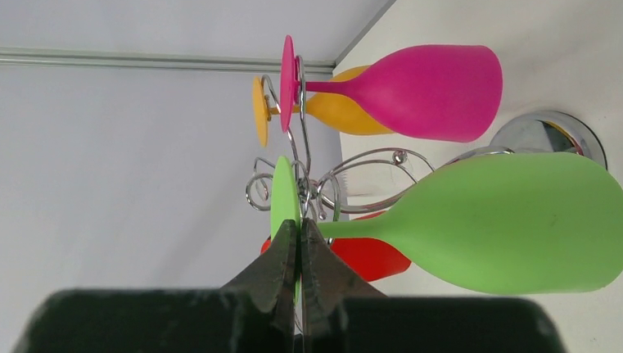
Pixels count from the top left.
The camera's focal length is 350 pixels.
Input: What's the range from the camera to point (84, 47)?
Output: 83.1 cm
Input: What's the range from the camera to point (51, 92)?
Output: 83.2 cm
Input: What's the range from the camera to point (527, 191)?
Output: 13.9 cm
Input: What's the range from the camera to point (580, 67)?
Output: 39.9 cm
Input: What's the range from the camera to point (256, 9)?
Output: 75.8 cm
Input: What's the range from the camera to point (372, 85)?
Output: 28.6 cm
